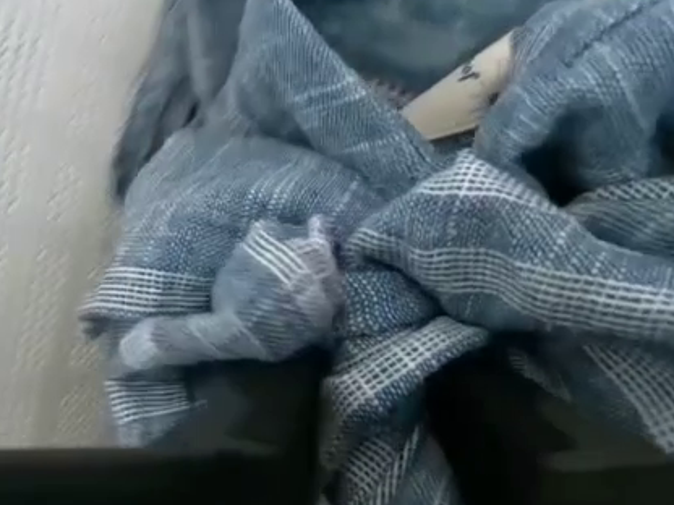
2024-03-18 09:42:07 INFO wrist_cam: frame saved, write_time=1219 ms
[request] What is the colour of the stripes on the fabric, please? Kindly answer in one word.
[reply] White
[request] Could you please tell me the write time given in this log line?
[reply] 1219 ms
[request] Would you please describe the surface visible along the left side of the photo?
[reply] It is a pale, off-white surface with a textured pattern.
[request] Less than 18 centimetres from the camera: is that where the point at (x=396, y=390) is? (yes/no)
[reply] Yes.
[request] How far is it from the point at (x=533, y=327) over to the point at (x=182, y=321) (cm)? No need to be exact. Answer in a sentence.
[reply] Between the point at (x=533, y=327) and the point at (x=182, y=321), the distance is 6 centimetres.
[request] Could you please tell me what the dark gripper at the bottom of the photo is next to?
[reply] The dark gripper is next to a bunched-up piece of woven fabric with stripes.
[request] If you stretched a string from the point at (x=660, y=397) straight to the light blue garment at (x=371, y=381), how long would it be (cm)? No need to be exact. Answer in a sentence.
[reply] Measured point to point, the point at (x=660, y=397) and the light blue garment at (x=371, y=381) are 4 centimetres apart.
